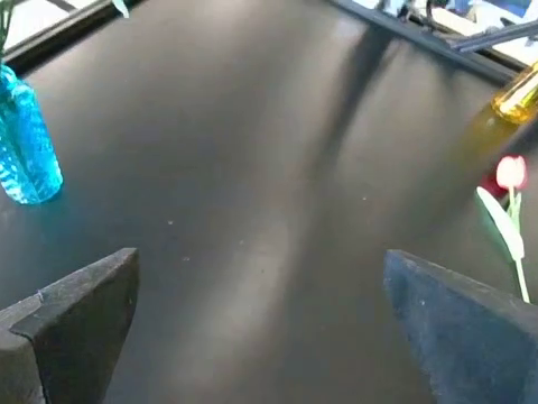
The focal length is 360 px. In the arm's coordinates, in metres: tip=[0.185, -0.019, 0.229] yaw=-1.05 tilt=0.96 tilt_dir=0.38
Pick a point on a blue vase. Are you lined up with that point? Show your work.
Blue vase: at (14, 134)
Where the gripper would land if it went straight down: (190, 384)
Error right in the image ≈ -0.163 m
Error up in the image ≈ 0.165 m
Image right, in the arm's axes = (cos(yaw), sin(yaw)) = (cos(-1.05), sin(-1.05)) = (0.498, -0.867)
Image up, in the arm's axes = (-sin(yaw), cos(yaw)) = (0.867, 0.498)
Move = error right × image right + error up × image up = -0.163 × (0.498, -0.867) + 0.165 × (0.867, 0.498) = (0.062, 0.223) m
New position = tip + move = (0.185, -0.019) + (0.062, 0.223) = (0.247, 0.204) m
Distance to move = √(0.062² + 0.223²) = 0.231 m
Lined up (within 0.02 m)? 0.231 ≥ 0.02, so no
